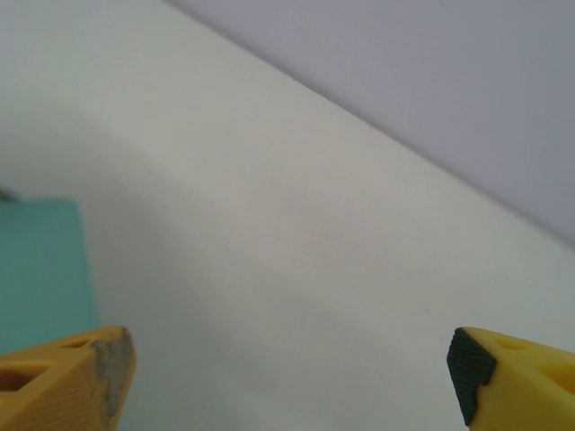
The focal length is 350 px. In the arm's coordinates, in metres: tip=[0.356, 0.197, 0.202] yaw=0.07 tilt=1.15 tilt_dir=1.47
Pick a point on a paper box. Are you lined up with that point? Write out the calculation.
Paper box: at (40, 269)
Where the gripper would land if lowered vertically: (195, 430)
Error right in the image ≈ -0.113 m
Error up in the image ≈ 0.075 m
Image right, in the arm's axes = (cos(yaw), sin(yaw)) = (cos(0.07), sin(0.07)) = (0.998, 0.070)
Image up, in the arm's axes = (-sin(yaw), cos(yaw)) = (-0.070, 0.998)
Move = error right × image right + error up × image up = -0.113 × (0.998, 0.070) + 0.075 × (-0.070, 0.998) = (-0.118, 0.067) m
Goal = tip + move = (0.356, 0.197) + (-0.118, 0.067) = (0.238, 0.264) m
Distance to move = √((-0.118)² + 0.067²) = 0.136 m
Lined up (within 0.02 m)? 0.136 ≥ 0.02, so no
